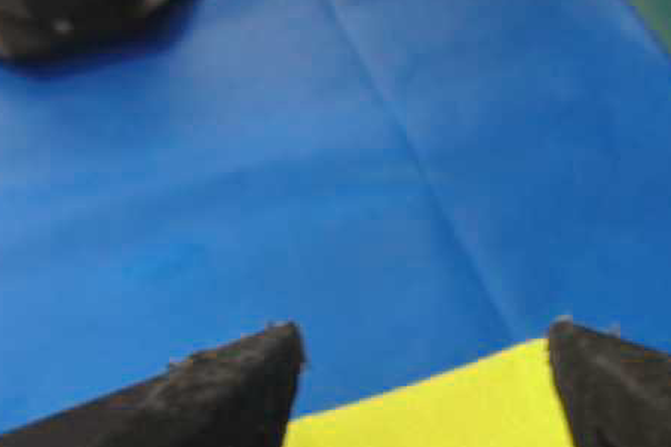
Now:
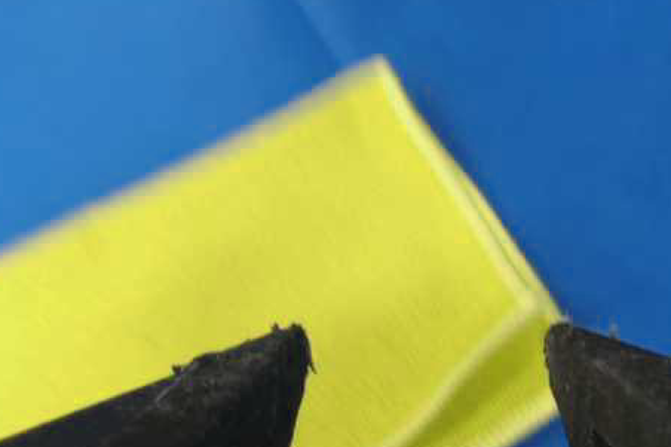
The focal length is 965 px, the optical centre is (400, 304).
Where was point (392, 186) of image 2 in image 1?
[537, 423]
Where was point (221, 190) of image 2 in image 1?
[395, 403]
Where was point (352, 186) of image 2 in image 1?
[504, 418]
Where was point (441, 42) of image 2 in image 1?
[589, 314]
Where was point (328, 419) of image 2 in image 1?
out of view
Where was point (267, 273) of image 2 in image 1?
out of view
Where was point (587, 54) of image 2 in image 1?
out of view
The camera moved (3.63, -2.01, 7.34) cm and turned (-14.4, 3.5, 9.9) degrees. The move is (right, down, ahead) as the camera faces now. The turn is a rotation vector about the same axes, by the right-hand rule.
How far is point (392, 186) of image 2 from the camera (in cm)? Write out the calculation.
Same point in image 1: (537, 423)
Lens distortion: small
Corrected for the turn = (537, 423) rotated by (14.4, -3.5, -9.9) degrees = (475, 160)
Disparity in x = 475 - 392 = 83 px
Pixels from centre = 475 - 400 = 75 px
Depth = (focal length · move right - pixels from centre · move ahead) / disparity = (965 · 3.63 - 75 · 7.34) / 83 = (3502.95 - 550.5) / 83 = 2952.45 / 83 = 35.6 cm
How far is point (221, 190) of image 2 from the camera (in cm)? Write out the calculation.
Same point in image 1: (395, 403)
Lens distortion: small
Corrected for the turn = (395, 403) rotated by (14.4, -3.5, -9.9) degrees = (332, 165)
Disparity in x = 332 - 221 = 111 px
Pixels from centre = 332 - 400 = -68 px
Depth = (focal length · move right - pixels from centre · move ahead) / disparity = (965 · 3.63 - (-68) · 7.34) / 111 = (3502.95 - (-499.12)) / 111 = 4002.07 / 111 = 36.1 cm
